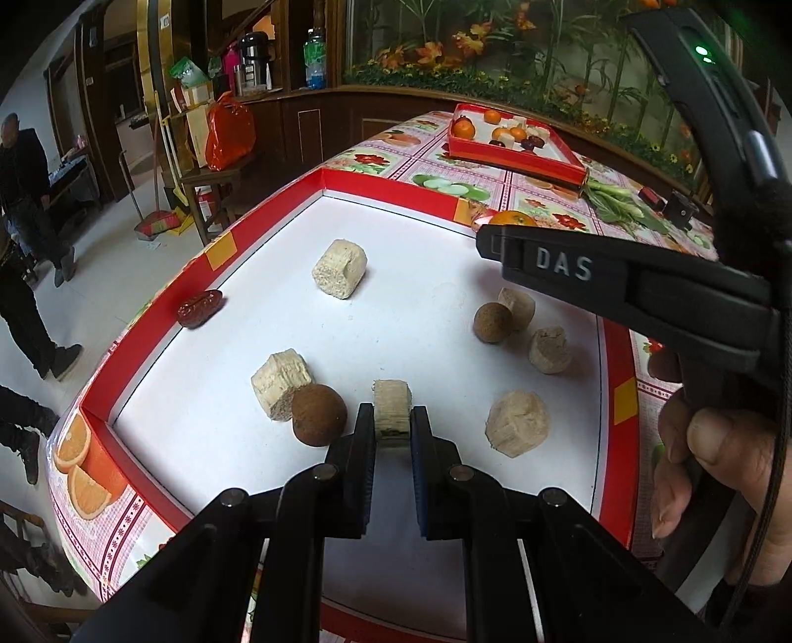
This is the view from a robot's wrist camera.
**Question:** Farther one, the small pale cut block at (392,408) or the tabletop at (396,163)?
A: the small pale cut block
B: the tabletop
**Answer:** B

**Question:** Which of the larger pale chunk at (340,268) or the brown round fruit at (318,414) is the shorter distance from the camera?
A: the brown round fruit
B: the larger pale chunk
**Answer:** A

**Question:** What would you say the width of the larger pale chunk at (340,268) is?
A: 0.048 meters
B: 0.153 meters
C: 0.085 meters
D: 0.027 meters
**Answer:** D

**Question:** Checking: how far is the red date at (199,308) from my camera right now?
A: 0.153 meters
B: 0.245 meters
**Answer:** A

